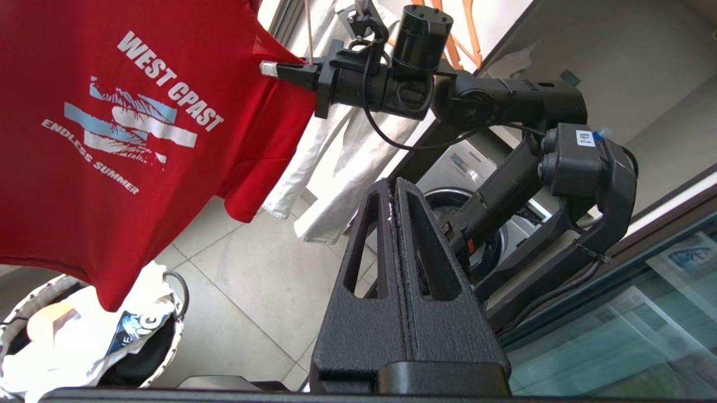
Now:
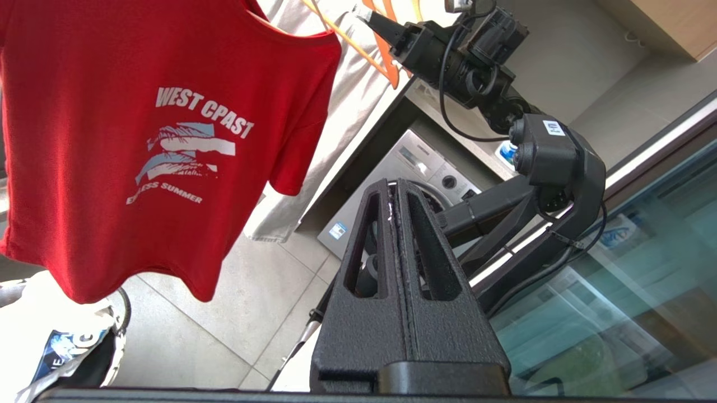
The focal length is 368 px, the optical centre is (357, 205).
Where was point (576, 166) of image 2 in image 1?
[603, 178]
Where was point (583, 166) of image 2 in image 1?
[611, 178]
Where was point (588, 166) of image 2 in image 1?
[616, 178]
